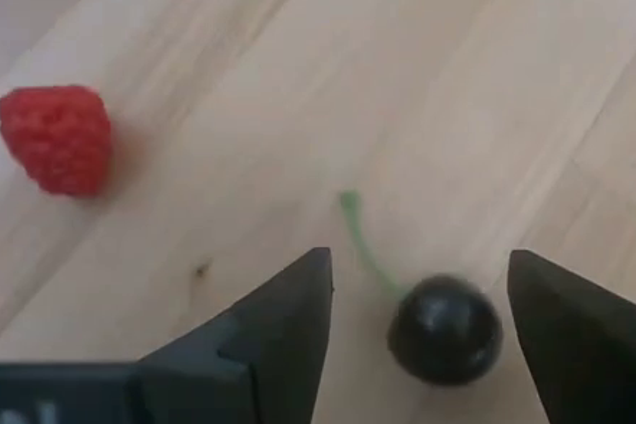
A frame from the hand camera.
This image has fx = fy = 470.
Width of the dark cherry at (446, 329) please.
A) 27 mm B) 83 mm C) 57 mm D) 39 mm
A
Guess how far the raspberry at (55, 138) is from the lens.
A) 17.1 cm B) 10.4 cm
B
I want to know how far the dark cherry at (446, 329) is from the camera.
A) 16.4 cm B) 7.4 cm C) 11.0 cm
C
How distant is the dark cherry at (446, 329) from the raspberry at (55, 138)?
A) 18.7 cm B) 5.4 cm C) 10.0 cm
C
